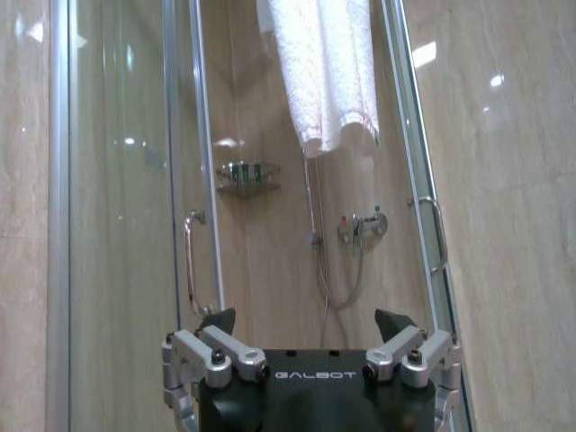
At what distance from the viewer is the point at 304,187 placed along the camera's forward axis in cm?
134.3

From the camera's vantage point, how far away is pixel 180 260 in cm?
53.9

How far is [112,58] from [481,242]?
1237 millimetres

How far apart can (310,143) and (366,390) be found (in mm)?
365

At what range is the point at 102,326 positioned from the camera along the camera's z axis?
2.054 ft

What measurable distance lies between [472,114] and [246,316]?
1.111 m

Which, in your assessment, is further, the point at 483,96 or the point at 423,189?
the point at 483,96

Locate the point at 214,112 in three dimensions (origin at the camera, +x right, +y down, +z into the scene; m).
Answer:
(-0.374, -0.367, 1.376)

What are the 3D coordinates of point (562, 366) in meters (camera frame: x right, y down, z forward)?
(0.813, 0.342, 0.897)

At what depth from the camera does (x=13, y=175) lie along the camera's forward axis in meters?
0.643

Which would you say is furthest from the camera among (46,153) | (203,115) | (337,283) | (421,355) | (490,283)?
(337,283)

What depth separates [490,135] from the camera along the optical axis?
1.041 m

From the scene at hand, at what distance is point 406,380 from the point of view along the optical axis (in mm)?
126

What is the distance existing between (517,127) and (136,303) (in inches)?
47.69

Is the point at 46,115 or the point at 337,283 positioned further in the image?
the point at 337,283

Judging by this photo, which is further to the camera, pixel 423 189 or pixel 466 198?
pixel 466 198

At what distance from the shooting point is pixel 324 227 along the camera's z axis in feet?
4.224

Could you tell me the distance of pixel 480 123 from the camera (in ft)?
3.476

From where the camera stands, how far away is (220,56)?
1504 millimetres

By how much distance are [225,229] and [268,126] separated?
44.4cm

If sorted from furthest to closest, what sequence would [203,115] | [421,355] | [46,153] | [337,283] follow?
[337,283] > [46,153] > [203,115] > [421,355]

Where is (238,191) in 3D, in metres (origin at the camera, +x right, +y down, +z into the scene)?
(-0.263, -0.093, 1.394)

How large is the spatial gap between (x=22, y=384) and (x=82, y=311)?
142mm
